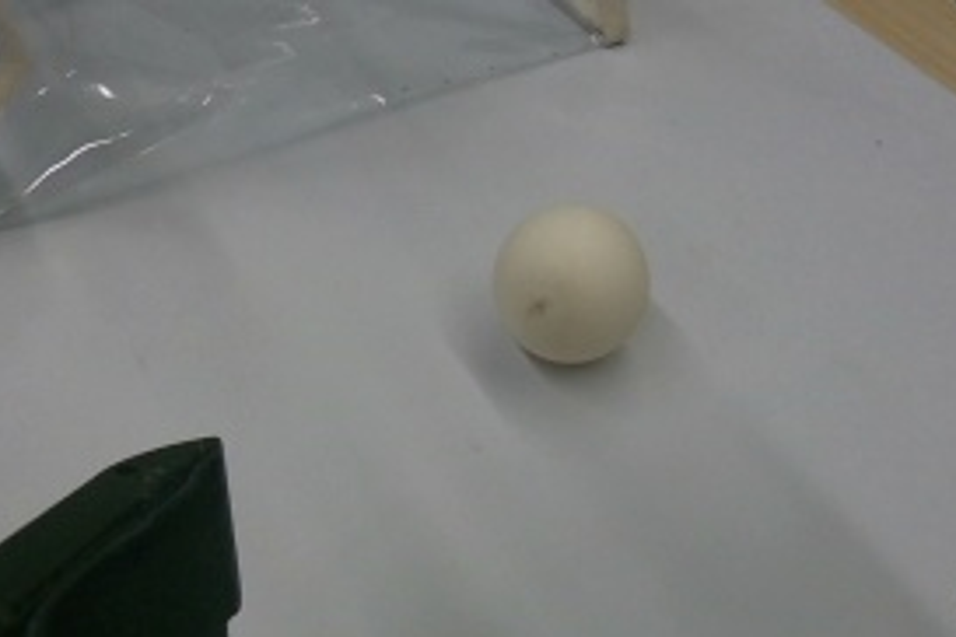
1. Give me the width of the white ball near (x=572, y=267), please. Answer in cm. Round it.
About 4cm, judging by the image.
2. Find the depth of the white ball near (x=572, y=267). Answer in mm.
That's 176mm.
